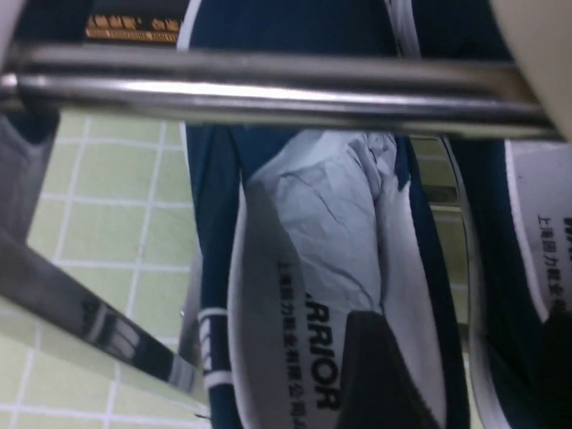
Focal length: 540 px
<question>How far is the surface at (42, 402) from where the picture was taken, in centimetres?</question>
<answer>The camera is 27.1 centimetres from the surface at (42, 402).</answer>
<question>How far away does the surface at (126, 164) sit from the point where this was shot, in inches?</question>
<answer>Around 13.2 inches.</answer>
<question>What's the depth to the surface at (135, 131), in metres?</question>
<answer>Roughly 0.346 metres.</answer>
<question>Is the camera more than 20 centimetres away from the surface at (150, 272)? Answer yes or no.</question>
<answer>Yes</answer>
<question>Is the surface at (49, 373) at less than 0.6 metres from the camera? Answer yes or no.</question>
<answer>Yes</answer>
